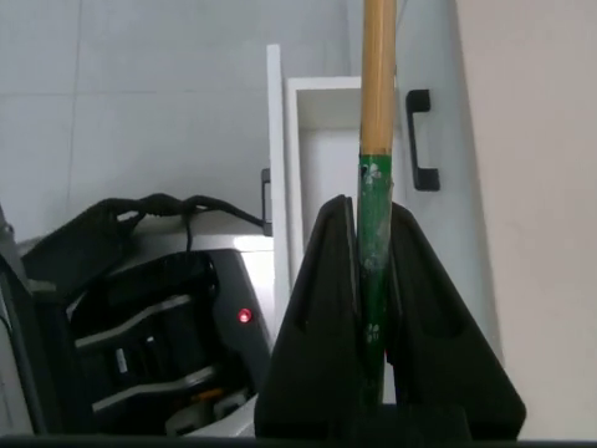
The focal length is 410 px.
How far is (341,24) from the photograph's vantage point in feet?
3.706

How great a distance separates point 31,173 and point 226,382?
79.1 cm

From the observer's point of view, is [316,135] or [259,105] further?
[259,105]

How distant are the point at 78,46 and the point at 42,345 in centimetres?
113.5

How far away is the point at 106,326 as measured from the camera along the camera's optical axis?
849 mm

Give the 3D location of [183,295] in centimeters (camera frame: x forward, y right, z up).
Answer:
(88.3, -23.9, -15.0)

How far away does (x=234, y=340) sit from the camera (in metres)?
0.837

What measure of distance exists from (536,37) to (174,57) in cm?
107.3

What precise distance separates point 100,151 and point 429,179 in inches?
40.12

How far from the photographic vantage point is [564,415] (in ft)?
0.827

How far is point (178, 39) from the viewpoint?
1.176 m

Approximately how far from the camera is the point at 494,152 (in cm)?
27.4

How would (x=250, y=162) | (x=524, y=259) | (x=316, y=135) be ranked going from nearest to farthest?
(x=524, y=259), (x=316, y=135), (x=250, y=162)

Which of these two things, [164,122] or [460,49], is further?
[164,122]

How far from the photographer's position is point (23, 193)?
115.8 cm

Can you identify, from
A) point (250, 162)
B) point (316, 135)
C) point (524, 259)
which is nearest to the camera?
point (524, 259)

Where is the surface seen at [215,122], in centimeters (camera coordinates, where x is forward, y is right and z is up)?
(112.6, -22.0, 27.5)

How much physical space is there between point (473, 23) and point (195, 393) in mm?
840

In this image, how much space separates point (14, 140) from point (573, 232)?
135.6 cm

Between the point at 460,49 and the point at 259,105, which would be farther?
the point at 259,105

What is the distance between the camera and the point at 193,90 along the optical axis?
1147mm

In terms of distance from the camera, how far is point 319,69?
1.116 meters

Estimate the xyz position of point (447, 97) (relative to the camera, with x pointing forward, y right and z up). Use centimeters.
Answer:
(33.5, 12.6, 10.7)
